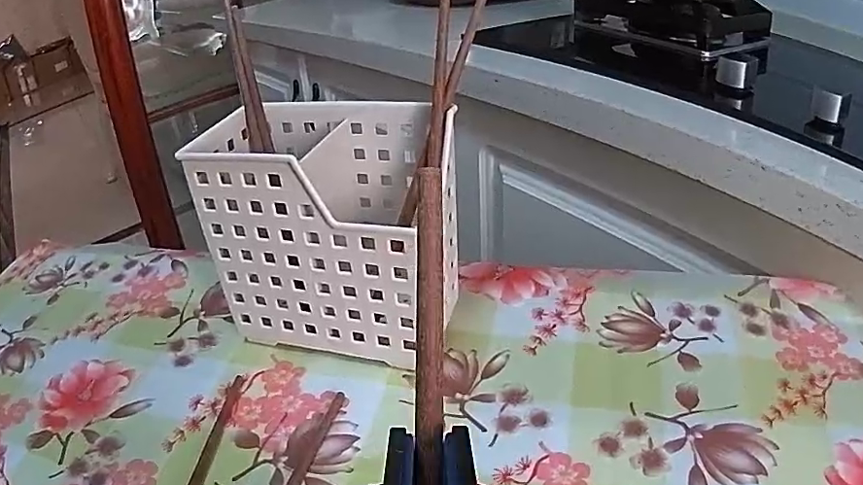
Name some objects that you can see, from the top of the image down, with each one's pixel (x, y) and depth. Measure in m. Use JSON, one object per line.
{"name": "cardboard box", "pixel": [59, 61], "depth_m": 4.529}
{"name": "white plastic basket", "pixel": [306, 245], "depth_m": 0.335}

